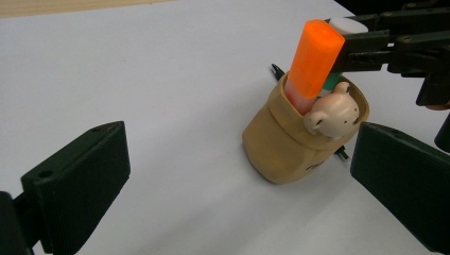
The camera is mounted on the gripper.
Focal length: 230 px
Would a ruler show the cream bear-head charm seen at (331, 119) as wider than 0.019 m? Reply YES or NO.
YES
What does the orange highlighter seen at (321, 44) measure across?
0.022 m
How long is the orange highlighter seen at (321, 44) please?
0.052 m
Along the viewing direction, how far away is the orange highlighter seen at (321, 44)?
0.119 m
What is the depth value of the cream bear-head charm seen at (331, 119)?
0.132 m
